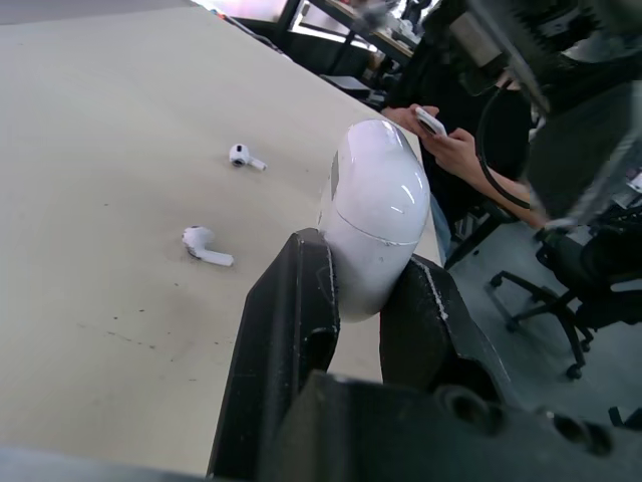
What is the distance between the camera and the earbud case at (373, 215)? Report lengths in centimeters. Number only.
7.5
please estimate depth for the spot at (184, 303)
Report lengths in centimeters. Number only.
19.5
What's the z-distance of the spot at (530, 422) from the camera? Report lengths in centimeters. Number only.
5.1
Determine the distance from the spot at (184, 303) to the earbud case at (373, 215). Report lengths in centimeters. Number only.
14.7
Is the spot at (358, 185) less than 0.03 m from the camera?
No.
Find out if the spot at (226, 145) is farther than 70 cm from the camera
No.
